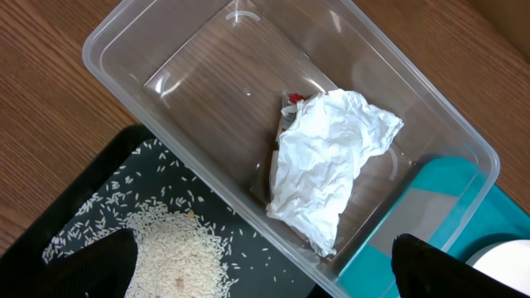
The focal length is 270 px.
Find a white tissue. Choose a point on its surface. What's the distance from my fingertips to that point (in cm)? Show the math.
Where the fingertips would meet: at (263, 245), depth: about 9.5 cm
White tissue: at (343, 131), depth: about 27.6 cm
Forward = object depth - fingertip depth = 27.6 - 9.5 = 18.1 cm
Right of the fingertips: about 8.1 cm
Down from the fingertips: about -5.3 cm
Total distance = sqrt(forward^2 + right^2 + down^2) = sqrt(18.1^2 + 8.1^2 + (-5.3)^2) = 20.5 cm
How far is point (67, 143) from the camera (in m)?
0.276
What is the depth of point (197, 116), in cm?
29.7
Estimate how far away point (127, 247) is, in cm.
8.9
